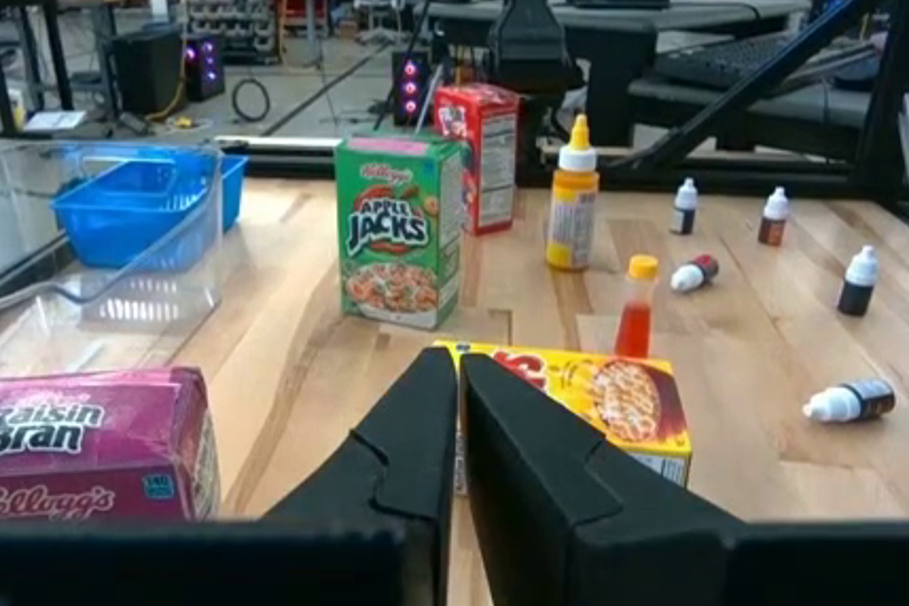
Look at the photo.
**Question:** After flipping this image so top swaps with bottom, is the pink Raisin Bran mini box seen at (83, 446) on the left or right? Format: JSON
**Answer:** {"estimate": "left"}

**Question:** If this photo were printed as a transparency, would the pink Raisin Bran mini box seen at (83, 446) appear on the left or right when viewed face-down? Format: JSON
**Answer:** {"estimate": "right"}

